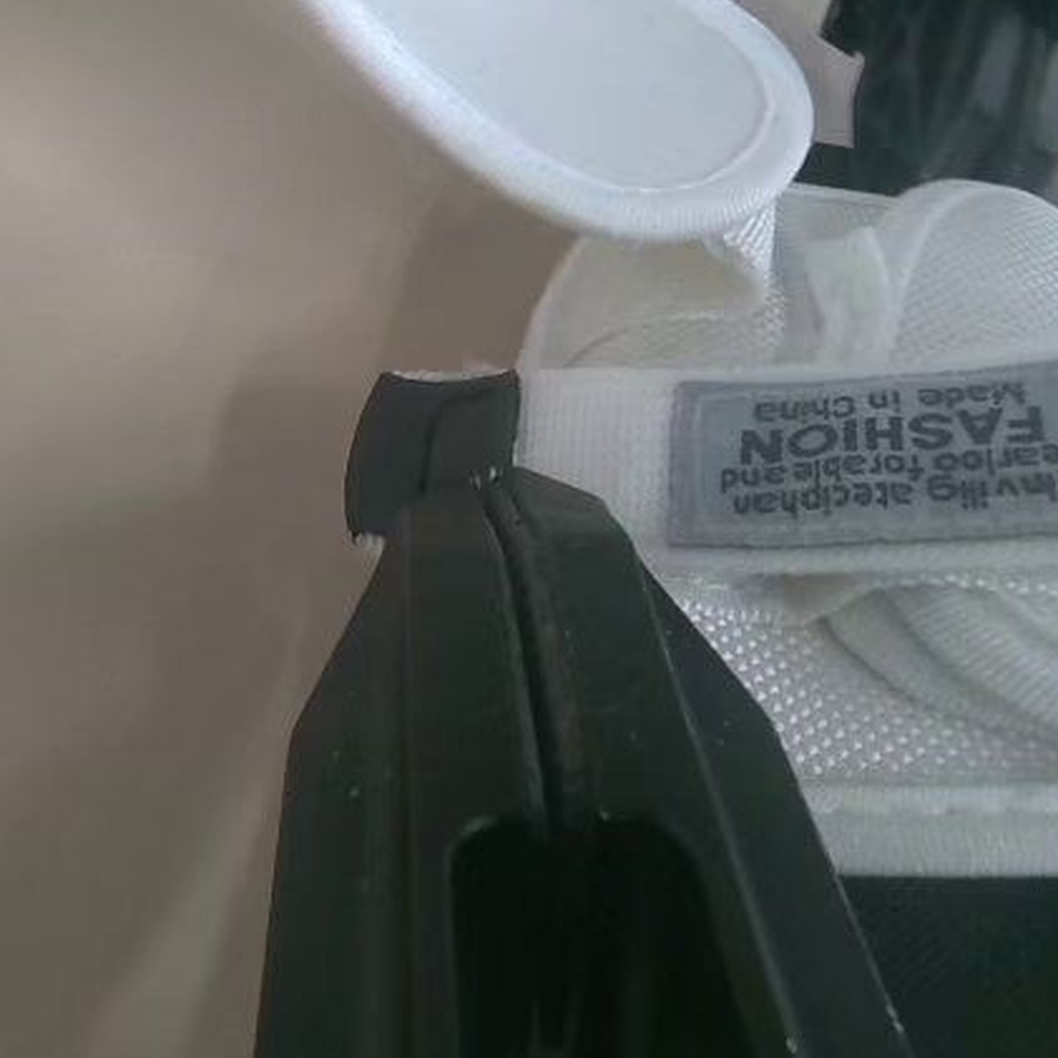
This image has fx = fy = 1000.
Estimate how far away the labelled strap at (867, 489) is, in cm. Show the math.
Actual size ≈ 1.8 cm
Edge pixels: (860, 368), (873, 571)
Apparent size = √((873 - 860)² + (571 - 368)²) = 203 px
Depth = focal length × actual size / apparent size = 1000 × 1.8 / 203 = 8.9 cm
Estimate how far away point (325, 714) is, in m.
0.063
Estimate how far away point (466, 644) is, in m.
0.064
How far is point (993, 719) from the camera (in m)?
0.085
